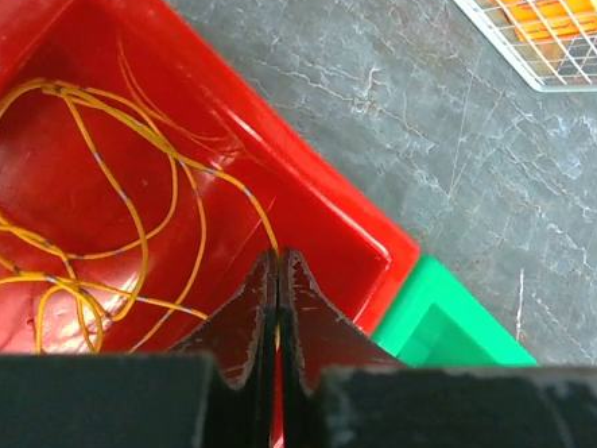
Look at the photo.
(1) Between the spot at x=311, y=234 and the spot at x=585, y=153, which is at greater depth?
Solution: spot at x=585, y=153
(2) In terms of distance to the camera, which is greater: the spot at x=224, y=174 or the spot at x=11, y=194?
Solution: spot at x=224, y=174
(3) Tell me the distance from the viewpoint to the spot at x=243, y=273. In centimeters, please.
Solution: 20
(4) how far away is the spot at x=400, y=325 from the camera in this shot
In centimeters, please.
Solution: 15
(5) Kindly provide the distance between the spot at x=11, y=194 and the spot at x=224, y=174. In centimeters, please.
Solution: 7
